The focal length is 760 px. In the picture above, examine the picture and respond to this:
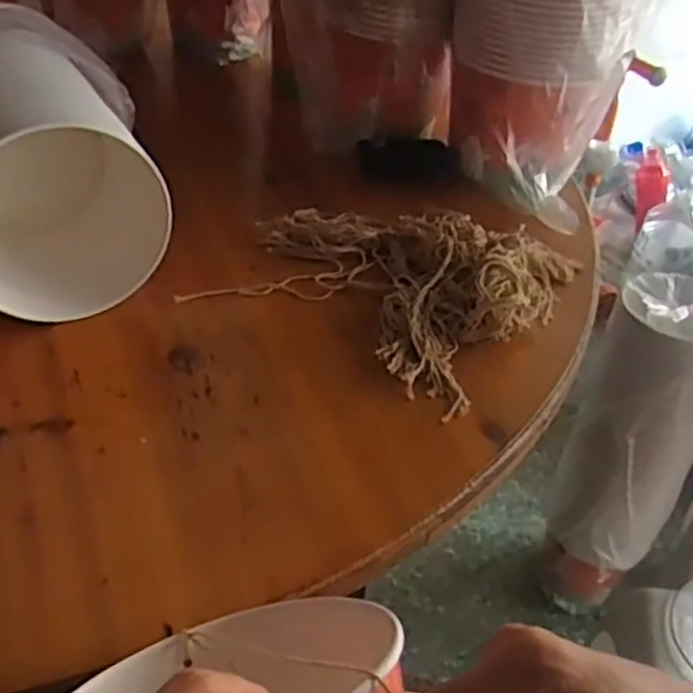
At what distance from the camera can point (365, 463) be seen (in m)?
0.535

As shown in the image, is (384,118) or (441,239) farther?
(384,118)

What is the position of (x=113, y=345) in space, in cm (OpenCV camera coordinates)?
(-18.6, -0.1, 60.4)

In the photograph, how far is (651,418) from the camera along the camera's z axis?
41.24 inches

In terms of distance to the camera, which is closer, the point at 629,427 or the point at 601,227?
the point at 629,427

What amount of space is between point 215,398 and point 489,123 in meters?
0.437

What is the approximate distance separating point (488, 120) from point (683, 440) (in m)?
0.540

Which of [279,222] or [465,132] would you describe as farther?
[465,132]

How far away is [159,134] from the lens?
115.6 cm

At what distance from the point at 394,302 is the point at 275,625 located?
0.341 metres

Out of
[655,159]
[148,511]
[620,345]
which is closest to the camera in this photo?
[148,511]

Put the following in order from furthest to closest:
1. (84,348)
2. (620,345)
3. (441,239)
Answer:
1. (620,345)
2. (441,239)
3. (84,348)

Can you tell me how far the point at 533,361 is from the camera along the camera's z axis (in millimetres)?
646

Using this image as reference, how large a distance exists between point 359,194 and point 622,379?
45.7cm

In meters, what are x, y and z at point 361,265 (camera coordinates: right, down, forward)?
(0.014, -0.075, 0.713)

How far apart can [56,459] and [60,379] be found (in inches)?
3.25

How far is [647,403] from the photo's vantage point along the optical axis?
3.403ft

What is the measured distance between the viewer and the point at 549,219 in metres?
0.803

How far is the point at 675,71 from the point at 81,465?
98.15 inches

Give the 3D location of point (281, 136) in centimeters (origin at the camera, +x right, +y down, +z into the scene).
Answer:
(-8.6, -27.4, 99.8)

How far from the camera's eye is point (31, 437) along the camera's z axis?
20.47 inches

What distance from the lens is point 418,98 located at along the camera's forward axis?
2.897 ft

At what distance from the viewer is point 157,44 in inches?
43.64
